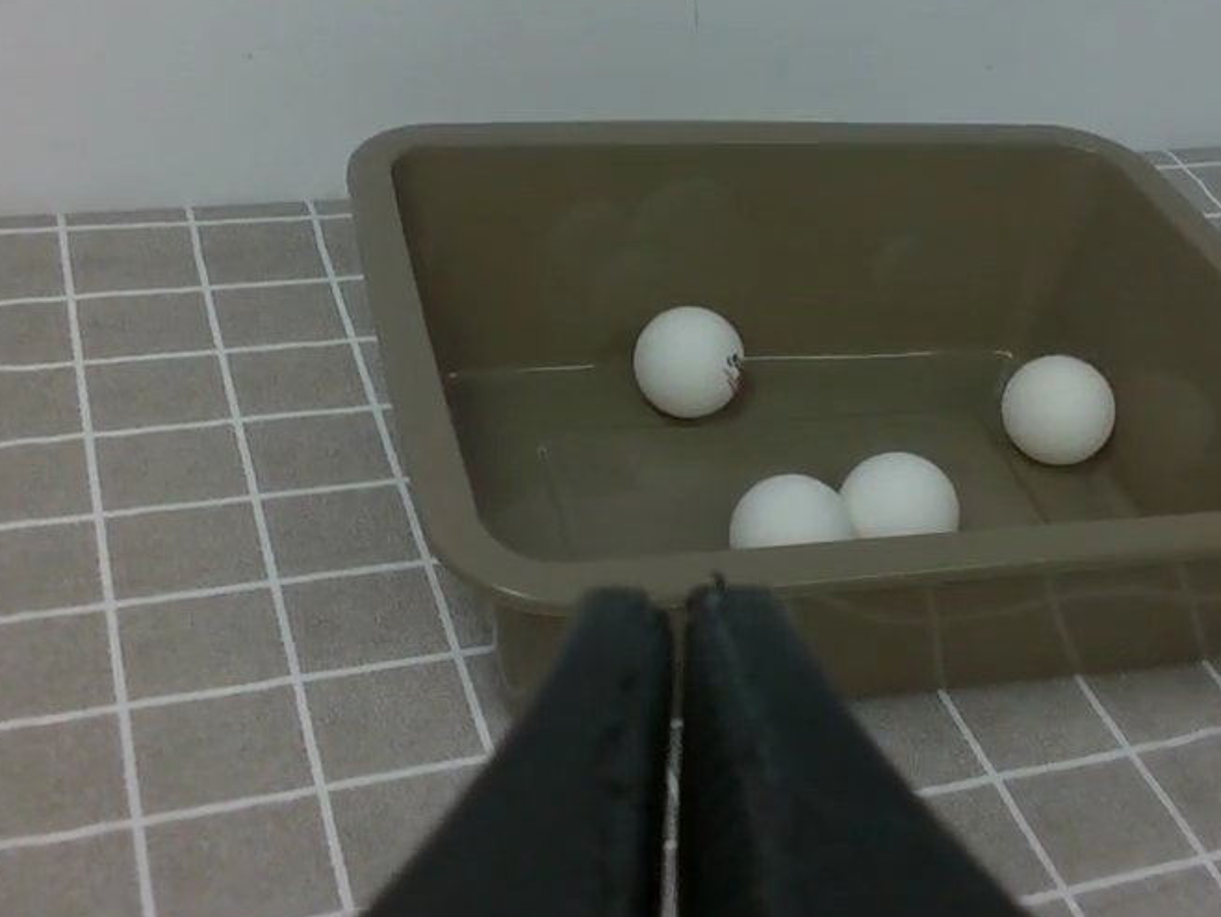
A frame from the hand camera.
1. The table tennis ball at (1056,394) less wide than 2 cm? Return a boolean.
false
